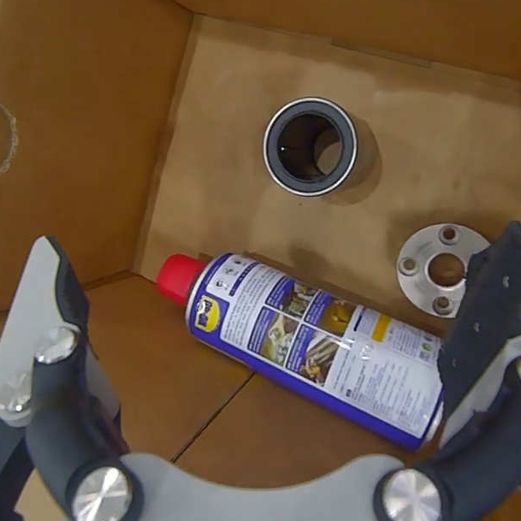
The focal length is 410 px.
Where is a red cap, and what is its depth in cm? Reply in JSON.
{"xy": [180, 278], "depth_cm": 27.9}
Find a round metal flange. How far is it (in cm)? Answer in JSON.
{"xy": [429, 269], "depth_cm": 24.6}
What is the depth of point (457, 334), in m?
0.09
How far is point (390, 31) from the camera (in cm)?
21.3
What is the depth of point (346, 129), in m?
0.21
